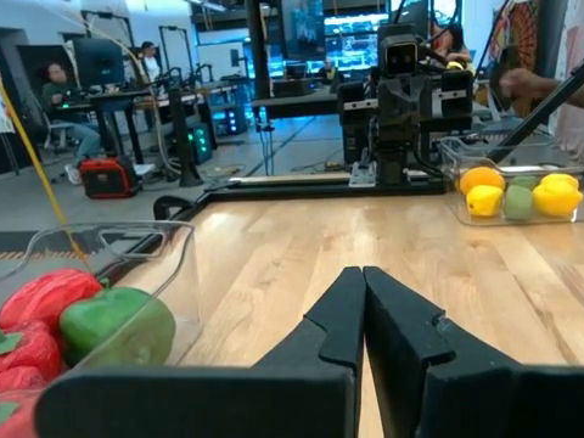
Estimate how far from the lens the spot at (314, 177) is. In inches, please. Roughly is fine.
It's about 34 inches away.
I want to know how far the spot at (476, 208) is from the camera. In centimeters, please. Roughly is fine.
The depth is 58 centimeters.
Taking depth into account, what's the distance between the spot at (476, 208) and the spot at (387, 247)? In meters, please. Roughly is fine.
Estimated: 0.17 meters.
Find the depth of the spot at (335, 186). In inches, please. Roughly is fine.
Its depth is about 31 inches.
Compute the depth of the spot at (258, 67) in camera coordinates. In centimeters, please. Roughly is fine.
Estimated at 137 centimeters.
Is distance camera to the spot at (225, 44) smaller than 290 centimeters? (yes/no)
No.
